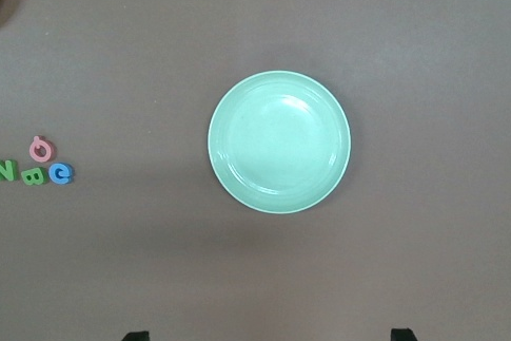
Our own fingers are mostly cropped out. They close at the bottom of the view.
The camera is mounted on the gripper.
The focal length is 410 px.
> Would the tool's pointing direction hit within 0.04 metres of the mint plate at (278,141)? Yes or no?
No.
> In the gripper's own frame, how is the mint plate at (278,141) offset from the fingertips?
0.012 metres to the left, 0.077 metres up, 0.434 metres forward.
